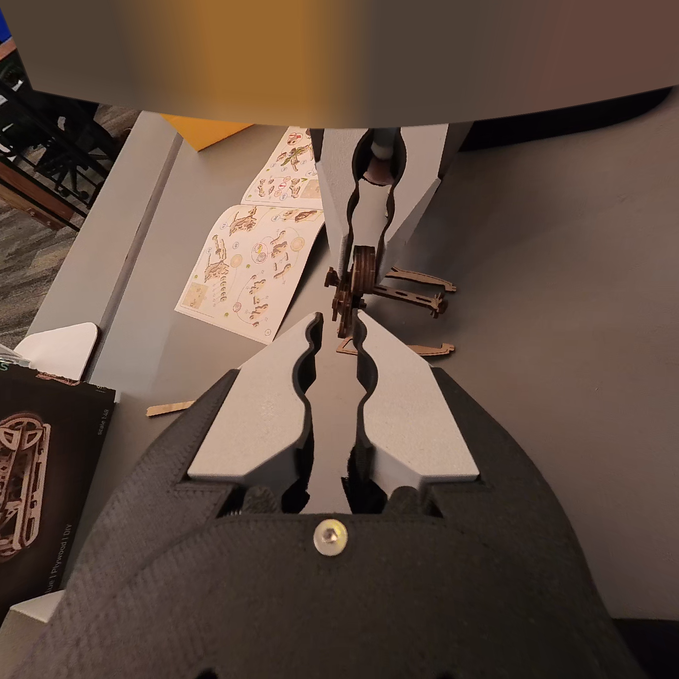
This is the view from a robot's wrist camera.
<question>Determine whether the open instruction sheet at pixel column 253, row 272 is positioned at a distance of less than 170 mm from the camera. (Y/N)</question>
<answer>N</answer>
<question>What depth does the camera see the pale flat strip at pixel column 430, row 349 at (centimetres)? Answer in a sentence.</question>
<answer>The pale flat strip at pixel column 430, row 349 is at a depth of 19.2 cm.</answer>
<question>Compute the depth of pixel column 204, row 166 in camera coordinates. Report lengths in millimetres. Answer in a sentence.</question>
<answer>The camera is separated from pixel column 204, row 166 by 417 mm.</answer>
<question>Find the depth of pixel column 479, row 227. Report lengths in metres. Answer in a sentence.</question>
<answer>From where the picture was taken, pixel column 479, row 227 is about 0.225 m away.</answer>
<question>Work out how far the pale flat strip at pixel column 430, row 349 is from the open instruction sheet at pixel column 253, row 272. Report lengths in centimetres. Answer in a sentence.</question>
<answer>The open instruction sheet at pixel column 253, row 272 lies at a distance from the pale flat strip at pixel column 430, row 349 of about 18.6 cm.</answer>
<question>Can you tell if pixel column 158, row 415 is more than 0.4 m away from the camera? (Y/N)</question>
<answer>N</answer>
